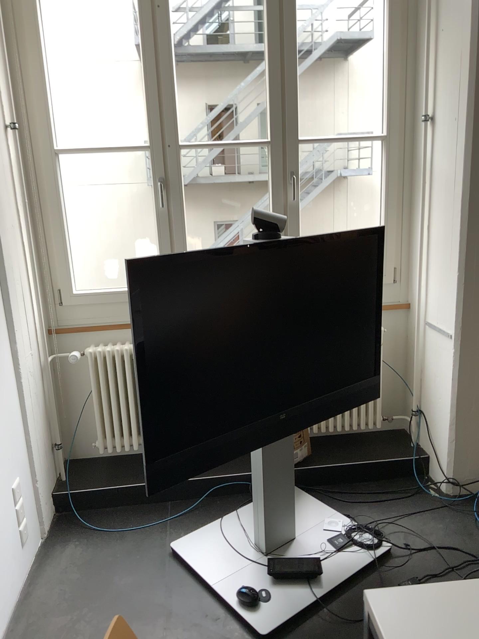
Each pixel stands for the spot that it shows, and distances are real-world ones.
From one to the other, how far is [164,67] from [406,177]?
139 cm

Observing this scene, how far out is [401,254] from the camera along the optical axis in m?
3.00

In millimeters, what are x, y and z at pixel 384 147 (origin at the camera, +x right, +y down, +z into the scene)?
(796, -902, 2902)

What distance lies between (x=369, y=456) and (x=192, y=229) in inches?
62.6

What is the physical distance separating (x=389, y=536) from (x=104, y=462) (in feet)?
4.99

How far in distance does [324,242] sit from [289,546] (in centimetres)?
135

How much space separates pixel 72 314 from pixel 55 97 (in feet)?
3.62

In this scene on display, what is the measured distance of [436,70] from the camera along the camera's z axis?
7.98ft

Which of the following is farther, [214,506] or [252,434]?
[214,506]

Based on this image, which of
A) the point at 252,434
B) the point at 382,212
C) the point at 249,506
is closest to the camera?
the point at 252,434

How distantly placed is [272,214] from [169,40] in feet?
3.79

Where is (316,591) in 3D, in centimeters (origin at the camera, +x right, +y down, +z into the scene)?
(31, 110, 209)

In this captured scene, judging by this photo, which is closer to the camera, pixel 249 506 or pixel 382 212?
pixel 249 506

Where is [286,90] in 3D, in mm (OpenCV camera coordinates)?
(248, -1139, 2719)

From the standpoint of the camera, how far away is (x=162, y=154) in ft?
8.89

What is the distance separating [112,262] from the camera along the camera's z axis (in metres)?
2.86

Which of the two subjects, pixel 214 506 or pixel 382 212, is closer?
pixel 214 506

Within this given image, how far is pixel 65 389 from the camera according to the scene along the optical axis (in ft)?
9.67

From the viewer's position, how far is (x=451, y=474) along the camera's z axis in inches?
106

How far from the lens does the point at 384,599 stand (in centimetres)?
114

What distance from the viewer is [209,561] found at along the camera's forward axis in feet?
7.45

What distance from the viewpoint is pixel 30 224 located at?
8.34ft

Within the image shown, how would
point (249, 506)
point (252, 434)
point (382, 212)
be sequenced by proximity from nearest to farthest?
point (252, 434)
point (249, 506)
point (382, 212)
